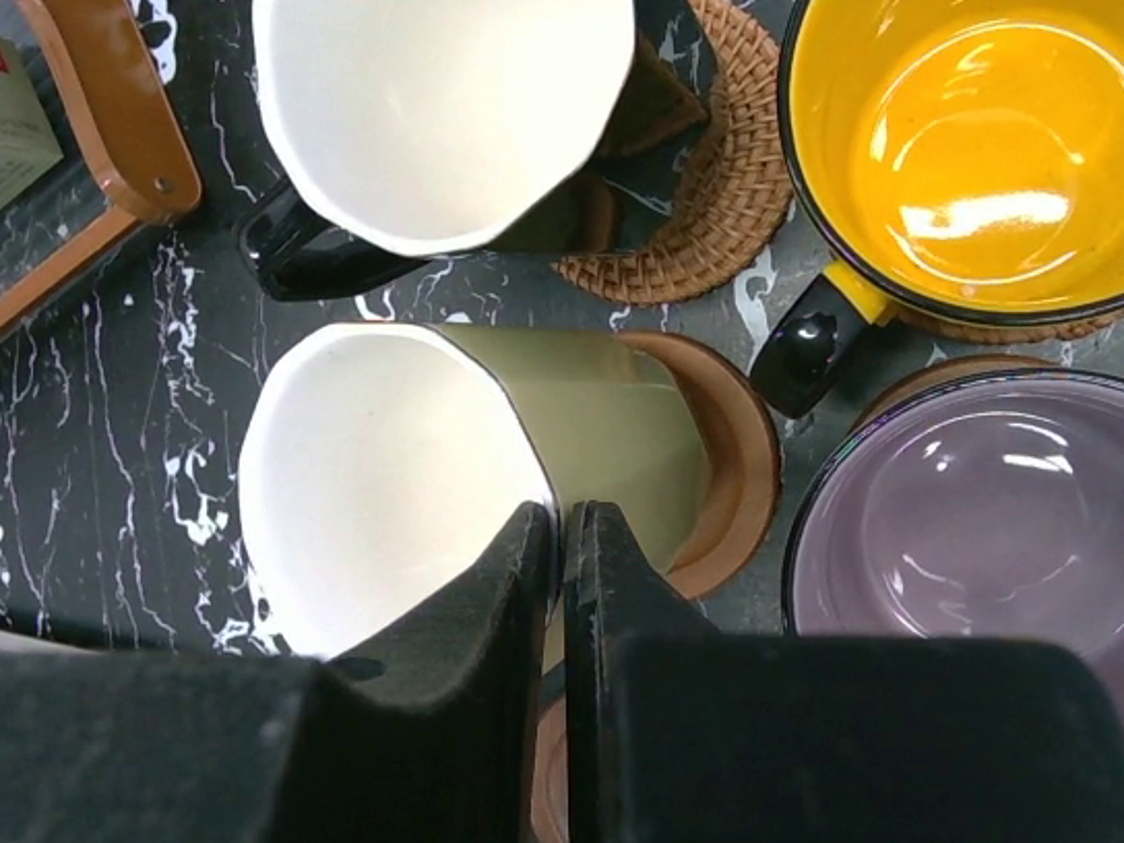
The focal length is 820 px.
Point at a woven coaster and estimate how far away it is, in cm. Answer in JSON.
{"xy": [732, 201], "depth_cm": 24.6}
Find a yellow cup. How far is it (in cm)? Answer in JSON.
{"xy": [1025, 112], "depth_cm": 21.0}
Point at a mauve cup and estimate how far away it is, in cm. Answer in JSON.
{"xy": [1075, 511], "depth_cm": 21.3}
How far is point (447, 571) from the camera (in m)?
0.167
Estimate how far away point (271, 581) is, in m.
0.172
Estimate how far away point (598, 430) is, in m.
0.168
